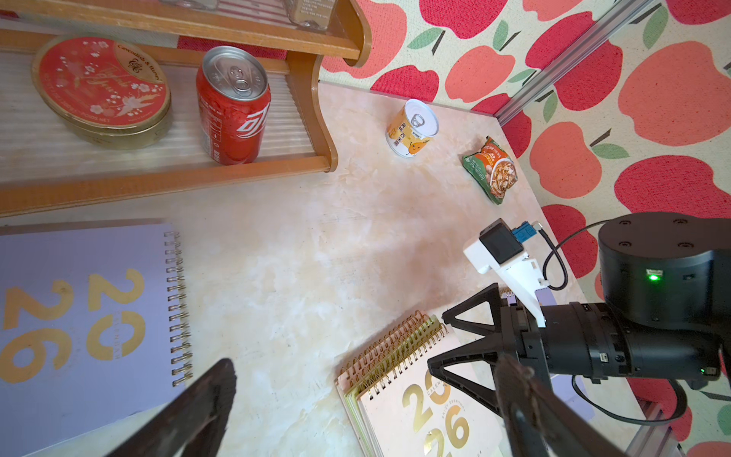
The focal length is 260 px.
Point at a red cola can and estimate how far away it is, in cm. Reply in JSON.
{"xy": [232, 84], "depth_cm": 22.6}
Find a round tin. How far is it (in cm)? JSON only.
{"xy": [100, 83], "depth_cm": 24.4}
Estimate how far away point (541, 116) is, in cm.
69.1
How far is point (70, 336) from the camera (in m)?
0.197
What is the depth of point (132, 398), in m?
0.200
